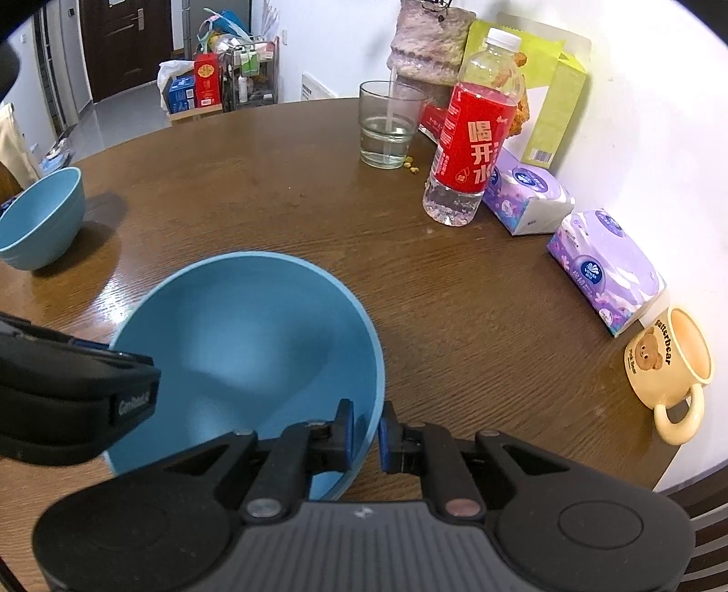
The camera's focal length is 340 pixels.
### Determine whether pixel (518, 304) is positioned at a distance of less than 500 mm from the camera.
Yes

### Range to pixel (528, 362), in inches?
Pixel (528, 362) sits about 10.9 in away.

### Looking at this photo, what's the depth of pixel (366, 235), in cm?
It's 33.6 cm away.

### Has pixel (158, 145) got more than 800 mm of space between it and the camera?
No

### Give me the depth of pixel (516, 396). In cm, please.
About 25.7 cm.

